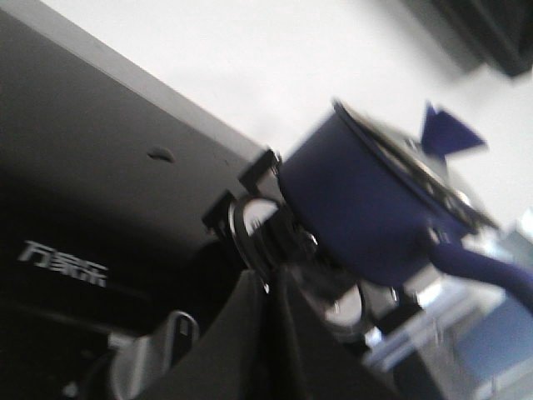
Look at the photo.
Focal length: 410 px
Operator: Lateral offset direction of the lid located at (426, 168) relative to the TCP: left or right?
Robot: right
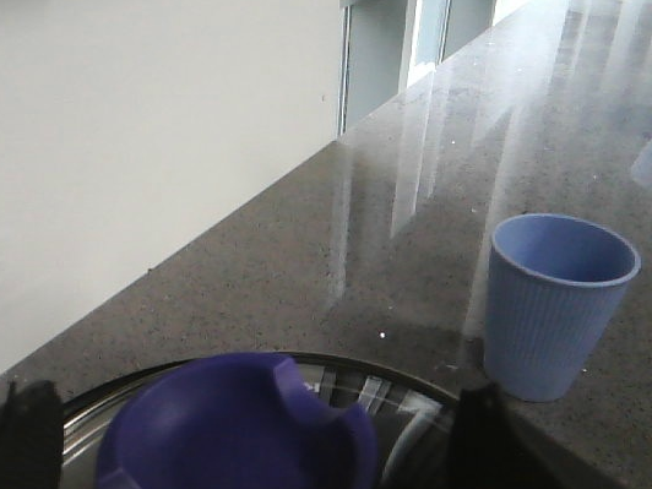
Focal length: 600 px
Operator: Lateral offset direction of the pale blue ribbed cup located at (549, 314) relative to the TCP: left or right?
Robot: right
